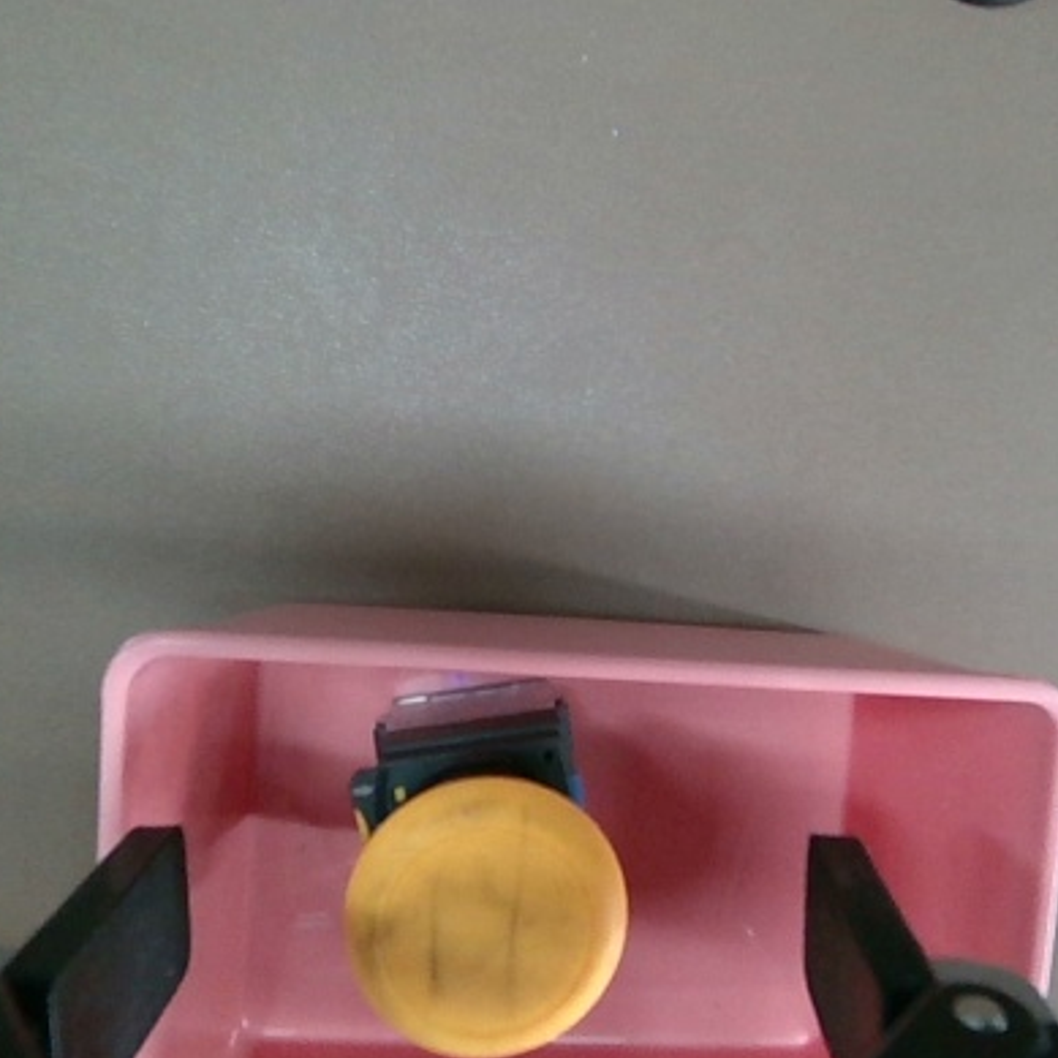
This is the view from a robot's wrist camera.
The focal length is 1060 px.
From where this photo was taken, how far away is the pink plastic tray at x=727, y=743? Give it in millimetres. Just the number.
226
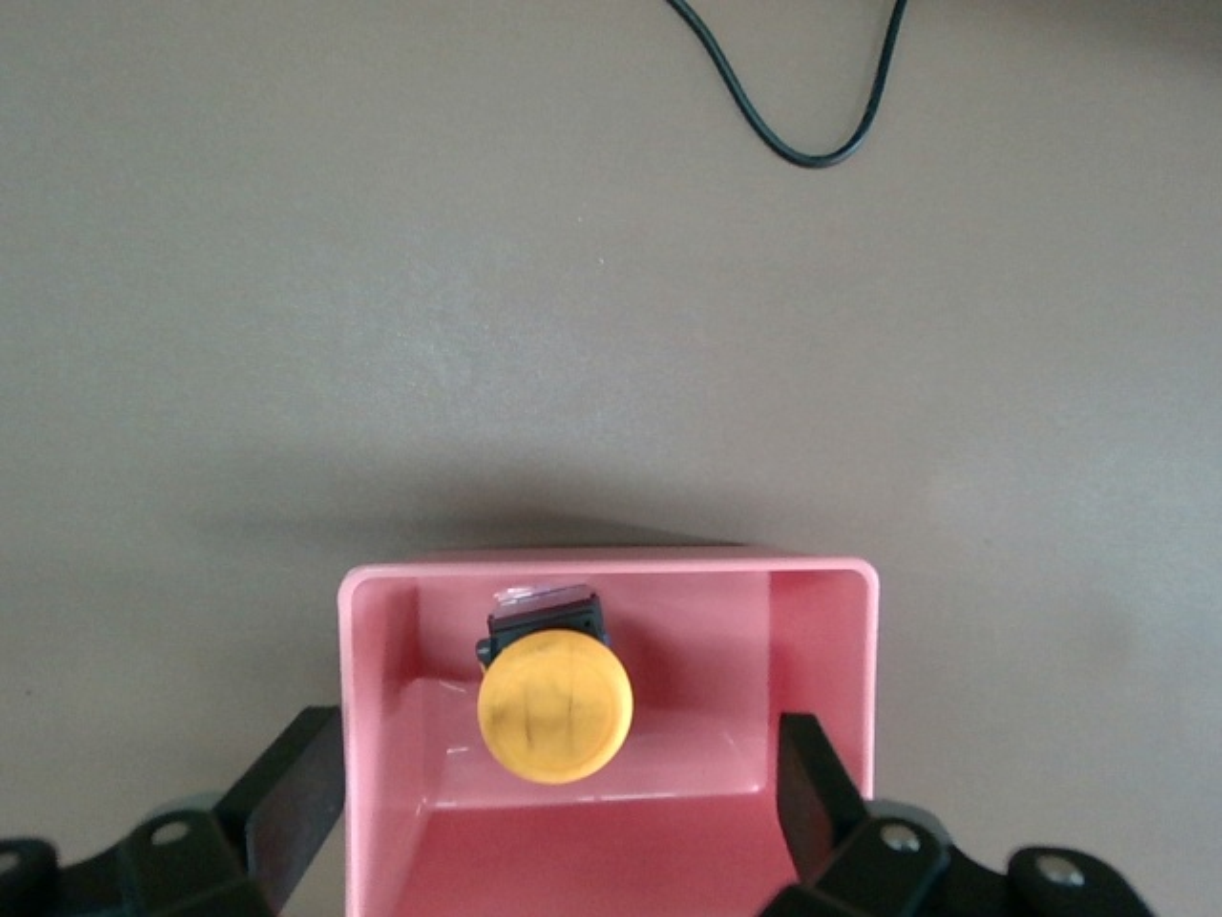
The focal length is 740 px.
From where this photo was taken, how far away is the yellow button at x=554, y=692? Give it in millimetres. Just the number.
183
